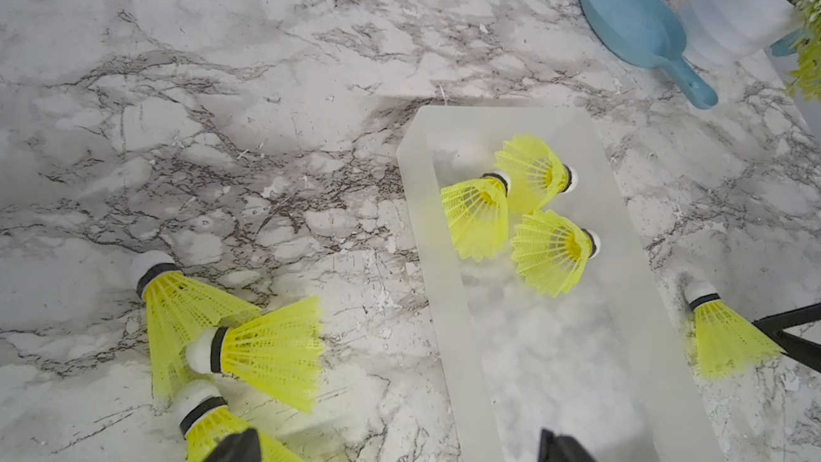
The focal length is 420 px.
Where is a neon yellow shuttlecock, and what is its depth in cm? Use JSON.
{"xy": [555, 247], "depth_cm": 34.3}
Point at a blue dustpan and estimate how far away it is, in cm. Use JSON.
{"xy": [635, 24], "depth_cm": 54.3}
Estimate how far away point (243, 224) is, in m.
0.302
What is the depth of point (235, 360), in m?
0.245
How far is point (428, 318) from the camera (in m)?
0.321
